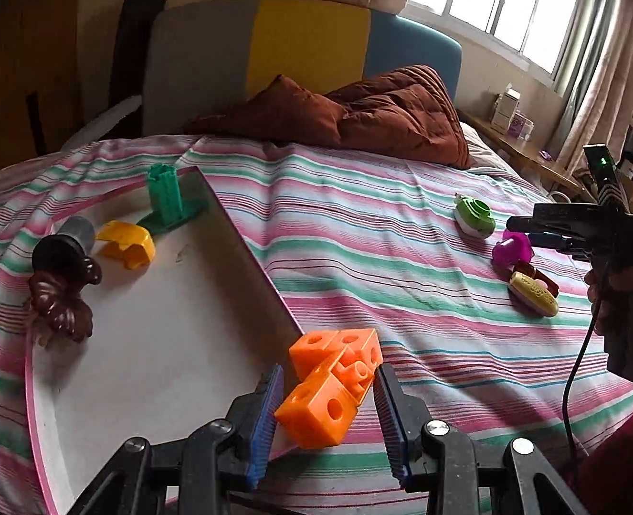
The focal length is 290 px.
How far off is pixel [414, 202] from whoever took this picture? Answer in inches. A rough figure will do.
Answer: That's 15in.
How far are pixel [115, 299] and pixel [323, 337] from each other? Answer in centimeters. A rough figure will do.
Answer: It's about 18cm.
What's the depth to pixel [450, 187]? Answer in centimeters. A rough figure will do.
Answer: 45cm, roughly.
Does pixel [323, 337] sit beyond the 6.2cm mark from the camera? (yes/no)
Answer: yes
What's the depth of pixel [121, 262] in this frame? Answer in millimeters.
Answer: It's 222mm away.
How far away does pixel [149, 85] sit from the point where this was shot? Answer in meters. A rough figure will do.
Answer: Depth: 0.76m.
